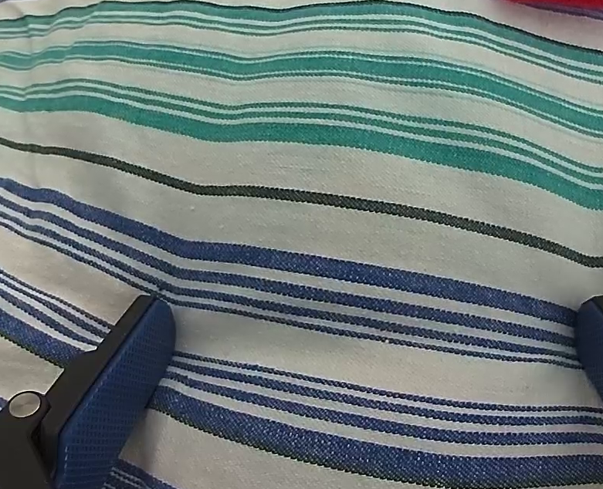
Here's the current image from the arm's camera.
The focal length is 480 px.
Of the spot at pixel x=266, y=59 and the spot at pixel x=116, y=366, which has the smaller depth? spot at pixel x=116, y=366
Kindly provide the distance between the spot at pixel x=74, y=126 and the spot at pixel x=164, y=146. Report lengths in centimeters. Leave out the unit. 3.3
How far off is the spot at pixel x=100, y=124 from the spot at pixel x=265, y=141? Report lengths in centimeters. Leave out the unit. 4.9
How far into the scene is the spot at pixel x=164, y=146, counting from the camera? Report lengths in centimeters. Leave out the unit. 10.9
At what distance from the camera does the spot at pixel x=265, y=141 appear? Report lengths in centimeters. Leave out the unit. 10.2
